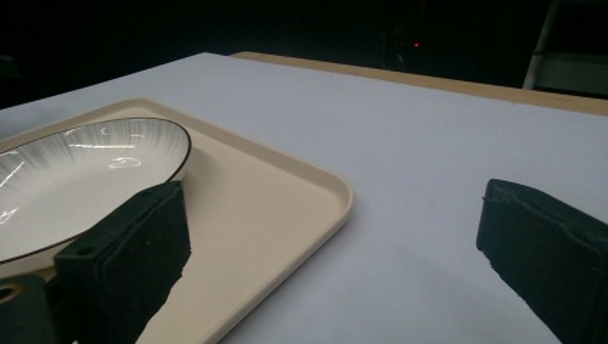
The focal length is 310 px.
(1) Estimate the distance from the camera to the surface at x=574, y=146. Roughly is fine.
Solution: Depth: 10 inches.
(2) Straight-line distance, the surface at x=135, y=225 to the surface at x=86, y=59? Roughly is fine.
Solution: Looks like 28 inches.
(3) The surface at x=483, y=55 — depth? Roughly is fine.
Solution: Around 59 inches.
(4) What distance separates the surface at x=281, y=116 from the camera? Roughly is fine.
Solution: The depth is 14 inches.
